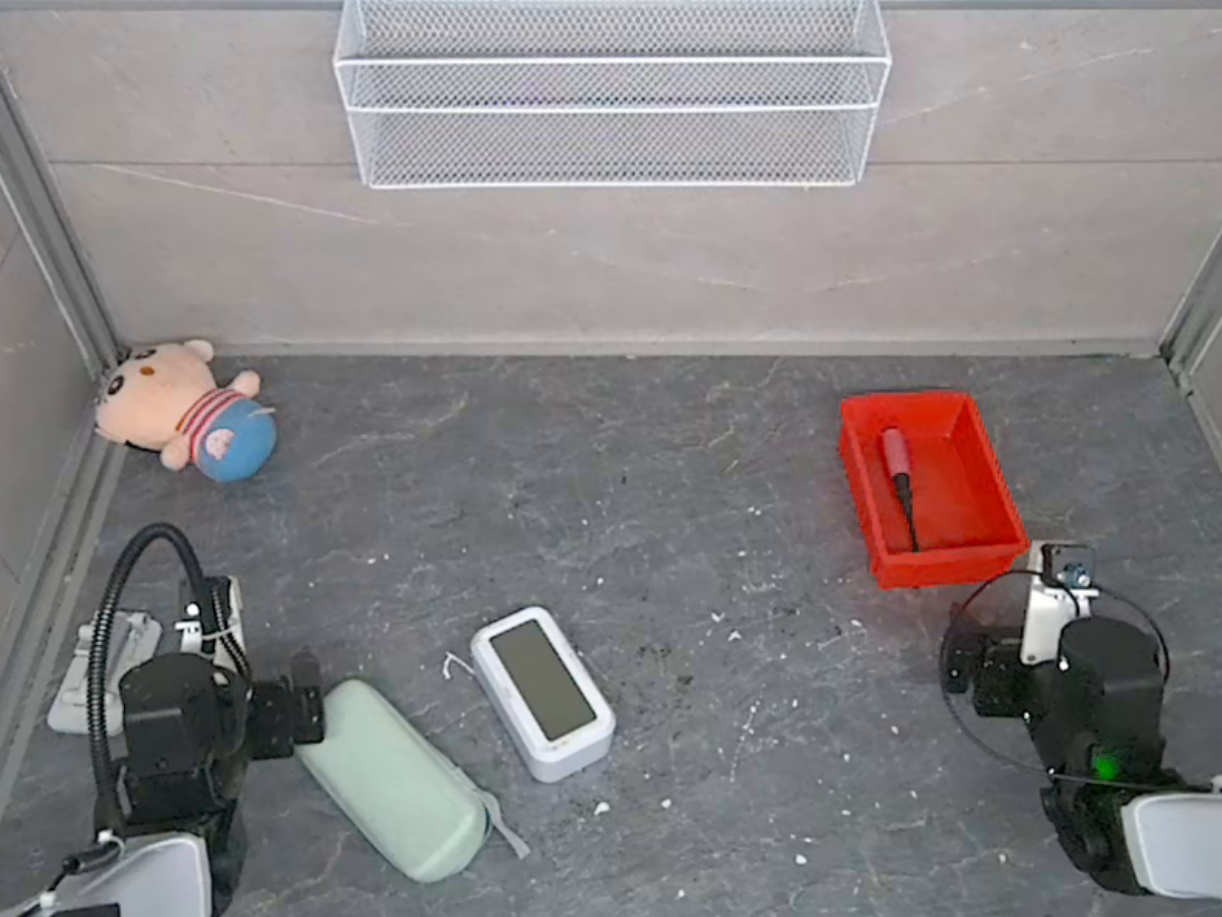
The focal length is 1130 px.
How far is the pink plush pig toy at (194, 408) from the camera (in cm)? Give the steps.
Endpoints: (109, 366), (278, 451)
Actual size ≈ 18.4 cm
Size in the image = √((278 - 109)² + (451 - 366)²) = 189 px
Depth = focal length · actual size / size in the image = 1130 · 18.4 / 189 = 110.0 cm
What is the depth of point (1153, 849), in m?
0.657
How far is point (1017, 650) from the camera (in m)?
0.841
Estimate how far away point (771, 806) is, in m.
0.911
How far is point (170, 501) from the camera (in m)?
1.114
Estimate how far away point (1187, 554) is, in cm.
107.0
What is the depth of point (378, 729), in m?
0.905
